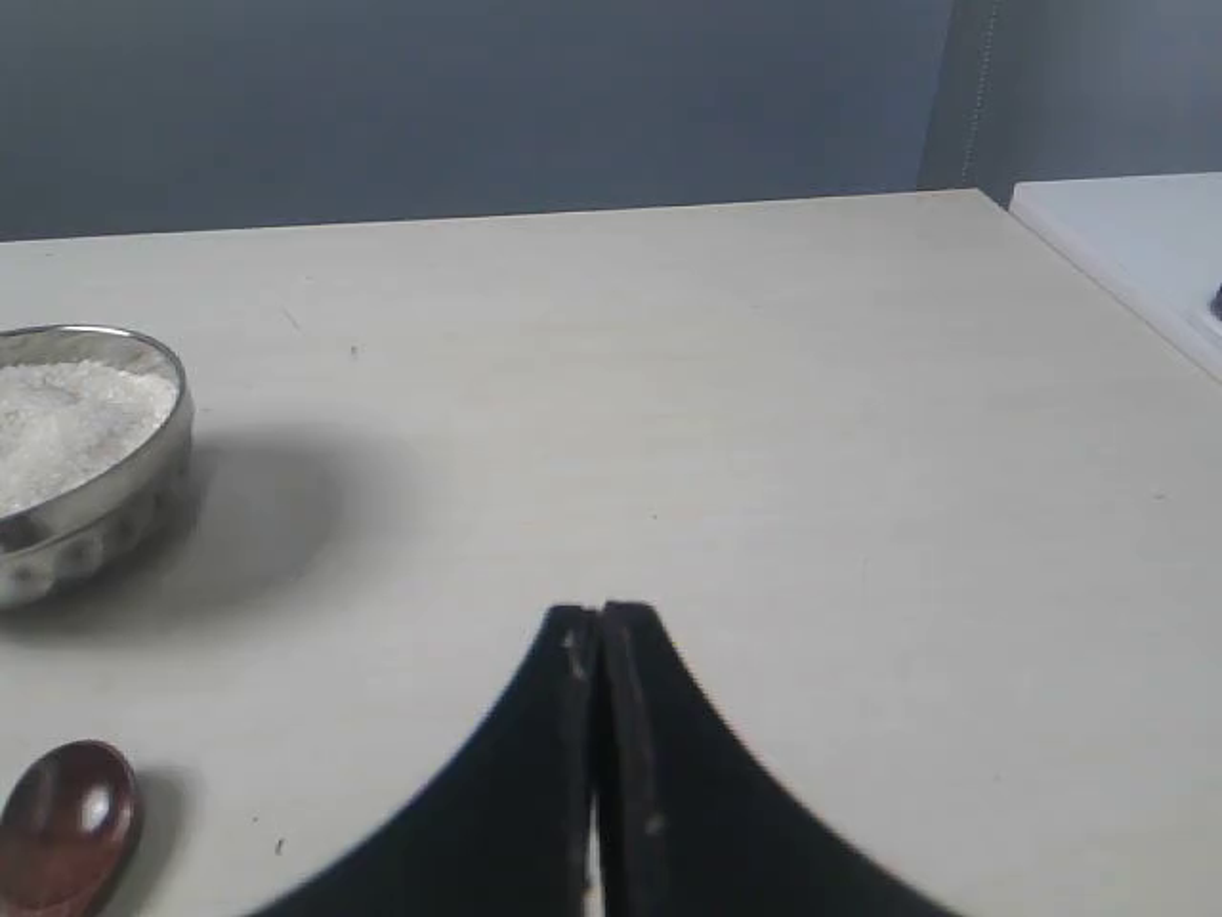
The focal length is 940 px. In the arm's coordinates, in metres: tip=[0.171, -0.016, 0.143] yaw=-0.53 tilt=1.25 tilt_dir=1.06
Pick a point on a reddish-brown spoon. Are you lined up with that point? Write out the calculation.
Reddish-brown spoon: at (69, 822)
Going straight down, the gripper lands: below the picture
Error right in the picture ≈ -0.160 m
Error up in the picture ≈ 0.070 m
Picture right, in the arm's axes = (cos(yaw), sin(yaw)) = (cos(-0.53), sin(-0.53)) = (0.863, -0.506)
Picture up, in the arm's axes = (-sin(yaw), cos(yaw)) = (0.506, 0.863)
Move = error right · picture right + error up · picture up = -0.160 · (0.863, -0.506) + 0.070 · (0.506, 0.863) = (-0.103, 0.141) m
Target = tip + move = (0.171, -0.016) + (-0.103, 0.141) = (0.068, 0.125) m
Distance to move = √((-0.103)² + 0.141²) = 0.175 m
Lined up (within 0.02 m)? 0.175 ≥ 0.02, so no
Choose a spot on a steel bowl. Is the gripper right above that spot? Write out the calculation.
Steel bowl: at (58, 543)
Going straight down, the gripper lands: below the picture
Error right in the picture ≈ -0.187 m
Error up in the picture ≈ 0.151 m
Picture right, in the arm's axes = (cos(yaw), sin(yaw)) = (cos(-0.53), sin(-0.53)) = (0.863, -0.506)
Picture up, in the arm's axes = (-sin(yaw), cos(yaw)) = (0.506, 0.863)
Move = error right · picture right + error up · picture up = -0.187 · (0.863, -0.506) + 0.151 · (0.506, 0.863) = (-0.085, 0.225) m
Target = tip + move = (0.171, -0.016) + (-0.085, 0.225) = (0.086, 0.209) m
Distance to move = √((-0.085)² + 0.225²) = 0.241 m
Lined up (within 0.02 m)? 0.241 ≥ 0.02, so no
